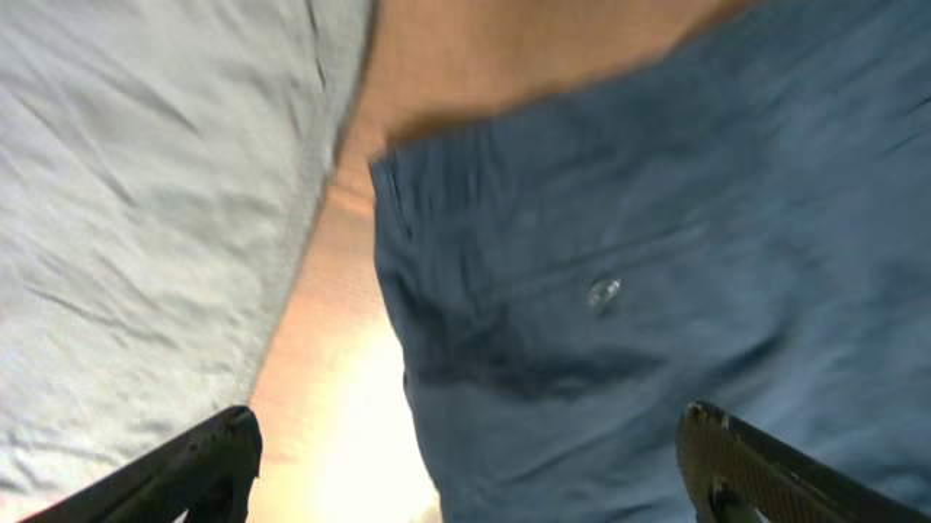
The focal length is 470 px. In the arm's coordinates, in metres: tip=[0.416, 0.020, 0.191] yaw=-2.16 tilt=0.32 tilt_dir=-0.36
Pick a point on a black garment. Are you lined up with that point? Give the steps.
Black garment: pixel (655, 246)
Spot straight below the gripper: (491, 272)
Offset right in the image: about 0.095 m
Offset up in the image: about 0.018 m
Image right, in the arm's axes = (cos(yaw), sin(yaw)) = (cos(-2.16), sin(-2.16)) = (-0.556, -0.831)
Image up, in the arm's axes = (-sin(yaw), cos(yaw)) = (0.831, -0.556)
Move = offset right * image right + offset up * image up = 0.095 * (-0.556, -0.831) + 0.018 * (0.831, -0.556) = (-0.038, -0.089) m
Target = tip + move = (0.416, 0.020) + (-0.038, -0.089) = (0.378, -0.069) m
Length of the move = sqrt((-0.038)^2 + (-0.089)^2) = 0.097 m
Lined up (within 0.02 m)? 0.097 >= 0.02, so no
